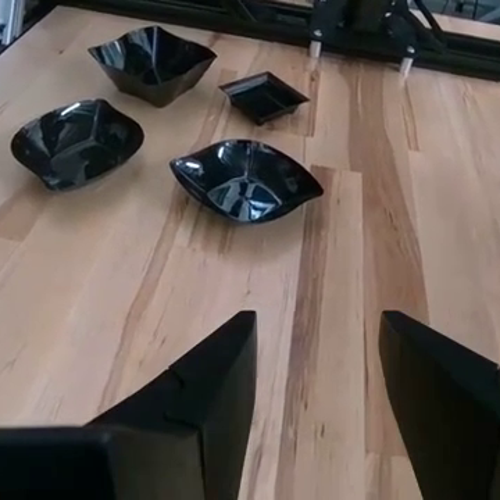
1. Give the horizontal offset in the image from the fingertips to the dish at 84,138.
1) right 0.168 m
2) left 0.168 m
2)
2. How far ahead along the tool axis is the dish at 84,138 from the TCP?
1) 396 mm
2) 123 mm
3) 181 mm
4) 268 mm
4)
